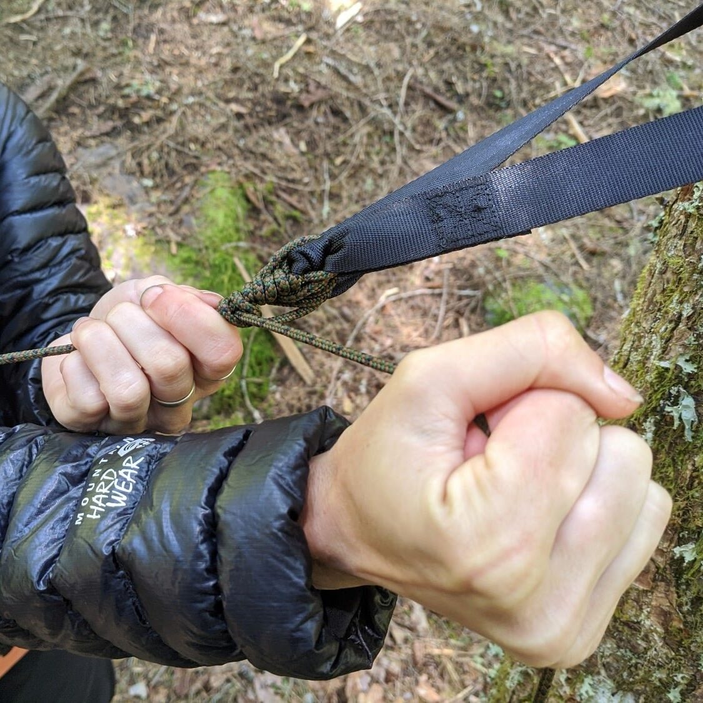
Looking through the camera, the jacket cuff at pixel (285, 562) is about 30.8 centimeters away.
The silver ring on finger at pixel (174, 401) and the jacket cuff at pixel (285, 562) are 15.1 centimeters apart.
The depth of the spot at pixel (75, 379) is 41.2 centimeters.
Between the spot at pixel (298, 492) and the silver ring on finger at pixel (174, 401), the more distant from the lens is the silver ring on finger at pixel (174, 401).
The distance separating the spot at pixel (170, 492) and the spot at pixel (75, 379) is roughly 11.0 centimeters.
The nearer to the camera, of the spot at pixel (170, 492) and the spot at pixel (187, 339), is the spot at pixel (170, 492).
